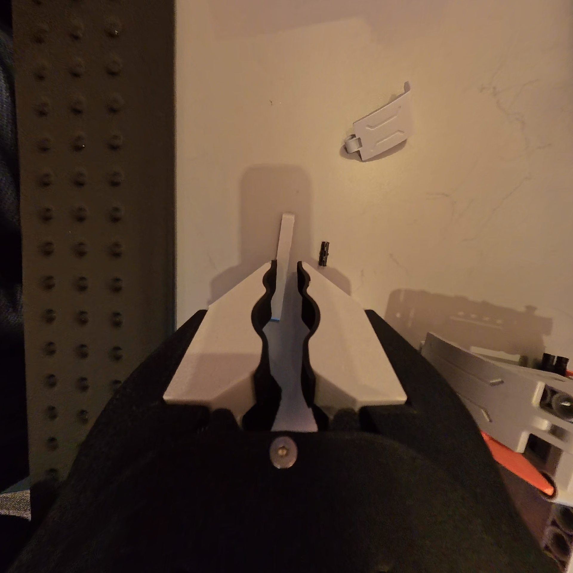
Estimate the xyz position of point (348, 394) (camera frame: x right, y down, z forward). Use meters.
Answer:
(0.016, 0.029, 0.064)

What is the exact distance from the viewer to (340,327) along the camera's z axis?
3.39 inches

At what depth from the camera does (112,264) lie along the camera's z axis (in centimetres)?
15.1

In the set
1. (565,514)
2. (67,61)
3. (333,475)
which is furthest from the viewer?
(67,61)

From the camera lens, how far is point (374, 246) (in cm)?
16.1

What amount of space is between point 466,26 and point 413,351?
0.692 feet

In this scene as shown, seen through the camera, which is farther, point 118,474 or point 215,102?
point 215,102

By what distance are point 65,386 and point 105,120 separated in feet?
0.557

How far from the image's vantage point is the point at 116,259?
151mm

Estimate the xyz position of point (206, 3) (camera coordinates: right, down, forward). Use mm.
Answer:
(-53, -188, 160)

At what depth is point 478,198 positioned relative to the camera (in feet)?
0.510

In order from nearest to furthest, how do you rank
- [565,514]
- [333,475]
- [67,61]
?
[333,475], [565,514], [67,61]

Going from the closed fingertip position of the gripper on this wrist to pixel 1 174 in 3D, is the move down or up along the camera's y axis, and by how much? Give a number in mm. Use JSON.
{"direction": "up", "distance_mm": 54}

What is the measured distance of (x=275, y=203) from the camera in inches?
6.46

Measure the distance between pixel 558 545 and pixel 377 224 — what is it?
14.9cm

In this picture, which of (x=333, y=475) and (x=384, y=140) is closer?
(x=333, y=475)

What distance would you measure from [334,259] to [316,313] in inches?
3.09

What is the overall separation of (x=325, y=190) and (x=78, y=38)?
174 millimetres

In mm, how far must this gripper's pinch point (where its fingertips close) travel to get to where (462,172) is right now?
128

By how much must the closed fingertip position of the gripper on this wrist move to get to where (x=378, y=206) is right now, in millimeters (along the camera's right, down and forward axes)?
(61, -38, 8)

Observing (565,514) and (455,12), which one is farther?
(455,12)

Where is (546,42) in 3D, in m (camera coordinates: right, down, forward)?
(0.161, -0.151, 0.148)

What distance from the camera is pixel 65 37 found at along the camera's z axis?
0.477 ft

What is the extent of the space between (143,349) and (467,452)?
16.7 cm

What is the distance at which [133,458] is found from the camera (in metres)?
0.052

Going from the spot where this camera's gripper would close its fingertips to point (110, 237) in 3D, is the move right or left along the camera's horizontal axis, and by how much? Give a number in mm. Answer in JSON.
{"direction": "left", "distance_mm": 110}

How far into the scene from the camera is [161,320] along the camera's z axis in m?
0.160
